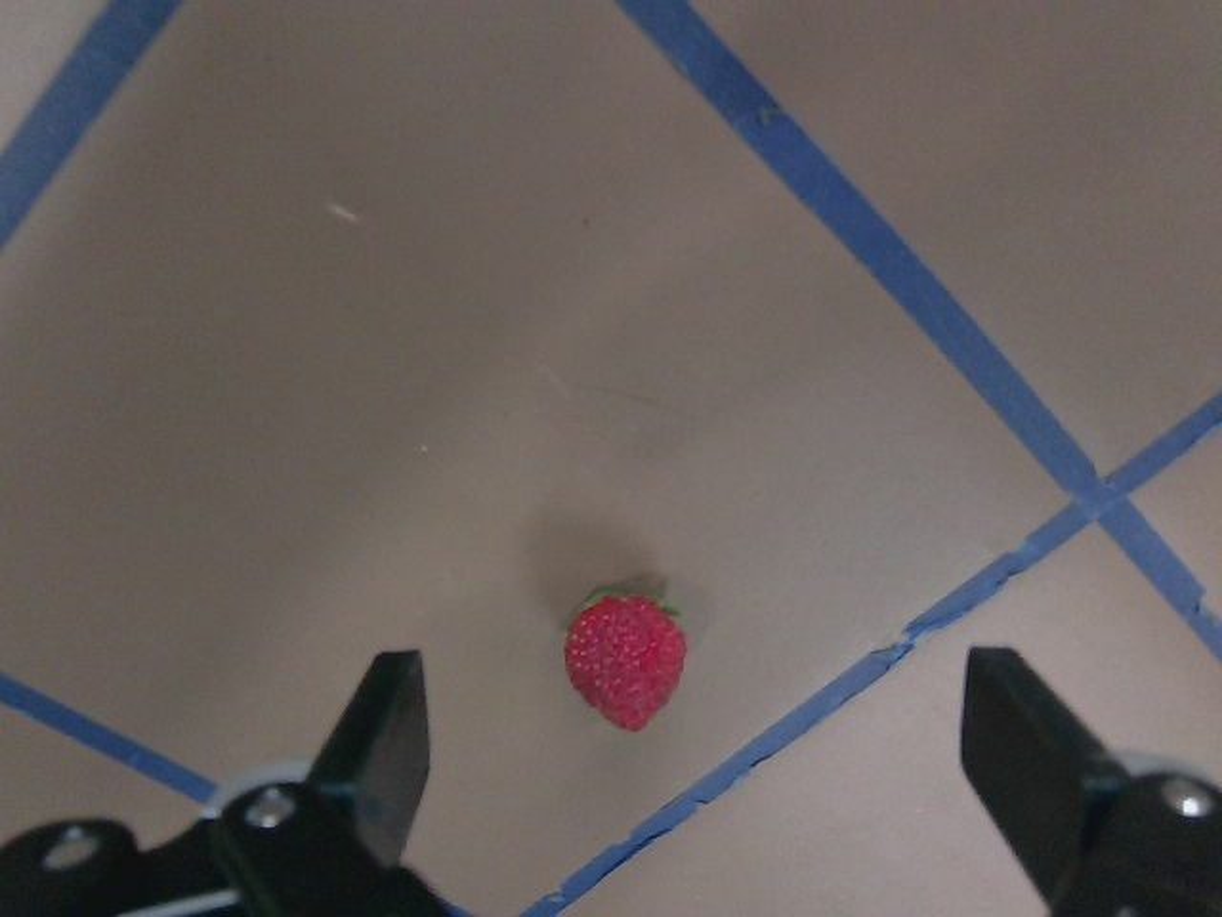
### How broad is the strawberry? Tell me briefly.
The width across the strawberry works out to 3.0 cm.

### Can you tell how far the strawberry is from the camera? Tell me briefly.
The strawberry sits 21.8 cm from the camera.

